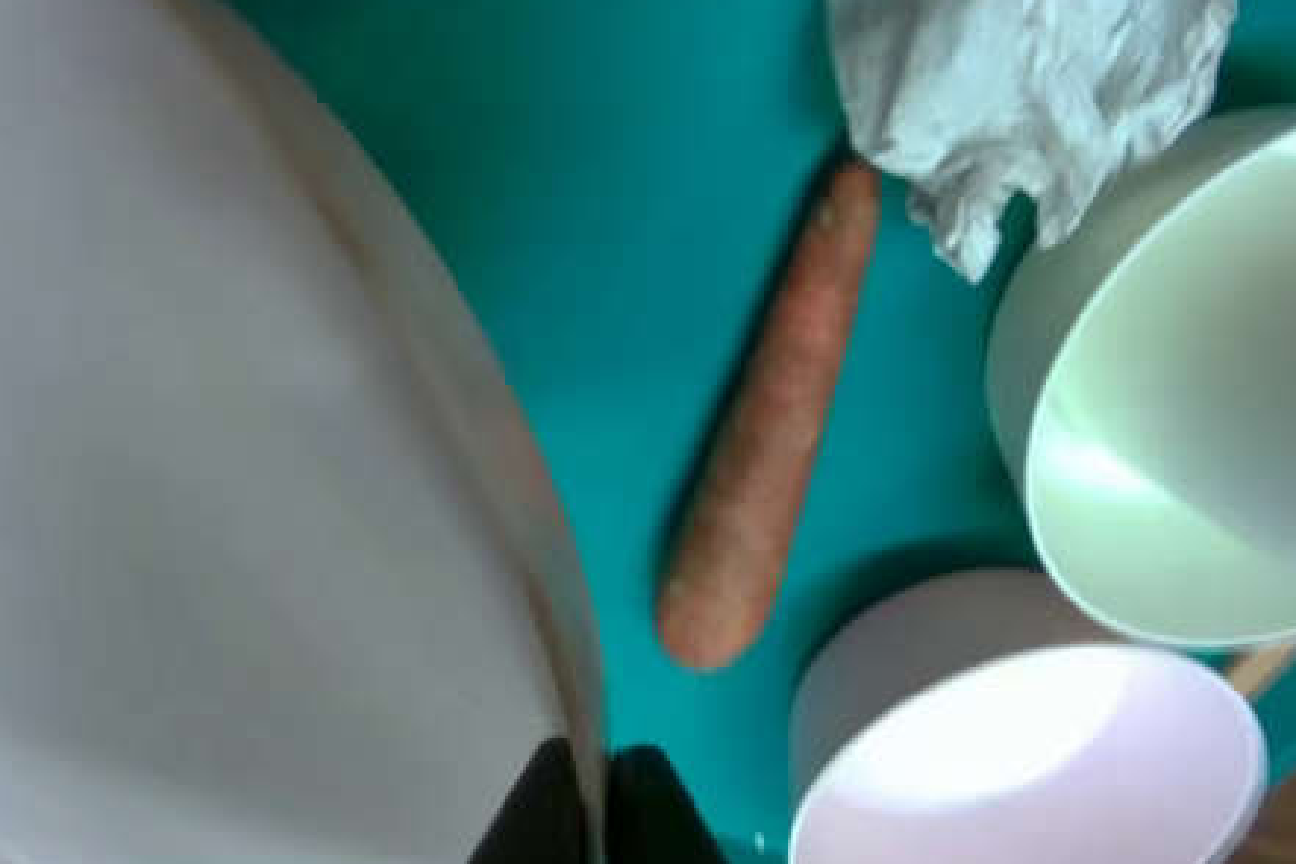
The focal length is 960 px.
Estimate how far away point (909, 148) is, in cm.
17.1
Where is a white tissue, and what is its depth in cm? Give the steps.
Location: (1027, 27)
Opposite edges: (844, 98), (1209, 98)
Span in the image = 1209 - 844 = 365 px
Physical span ~ 6.5 cm
Depth = focal length * physical span / span in the image = 960 * 6.5 / 365 = 17.1 cm
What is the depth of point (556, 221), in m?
0.207
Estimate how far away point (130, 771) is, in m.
0.128
